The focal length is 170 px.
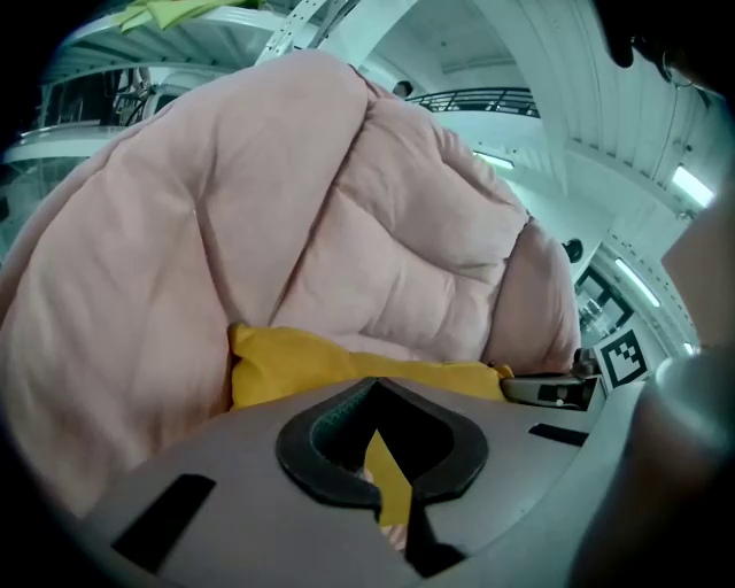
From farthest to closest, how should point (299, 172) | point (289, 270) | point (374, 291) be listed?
point (374, 291) → point (289, 270) → point (299, 172)

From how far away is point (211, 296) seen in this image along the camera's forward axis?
110 mm

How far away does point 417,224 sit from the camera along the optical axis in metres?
0.23

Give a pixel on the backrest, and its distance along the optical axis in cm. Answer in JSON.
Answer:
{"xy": [378, 218], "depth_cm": 21.7}

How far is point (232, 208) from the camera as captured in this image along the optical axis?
10.2 cm

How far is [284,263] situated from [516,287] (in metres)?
0.38

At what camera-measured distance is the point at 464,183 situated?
216mm

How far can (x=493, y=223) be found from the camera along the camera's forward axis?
24.2 cm

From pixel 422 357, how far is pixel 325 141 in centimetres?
32.0

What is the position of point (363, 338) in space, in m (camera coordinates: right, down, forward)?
(-0.011, 0.062, 0.236)

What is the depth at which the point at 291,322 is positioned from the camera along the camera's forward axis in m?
0.18

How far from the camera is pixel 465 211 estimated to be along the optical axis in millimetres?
226

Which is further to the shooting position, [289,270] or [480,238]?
[480,238]

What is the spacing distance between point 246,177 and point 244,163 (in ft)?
0.04

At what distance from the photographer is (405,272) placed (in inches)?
9.52

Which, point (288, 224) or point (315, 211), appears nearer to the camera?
point (288, 224)

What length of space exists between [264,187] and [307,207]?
0.179 ft

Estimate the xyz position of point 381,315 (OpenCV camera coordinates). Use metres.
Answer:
(0.014, 0.030, 0.232)
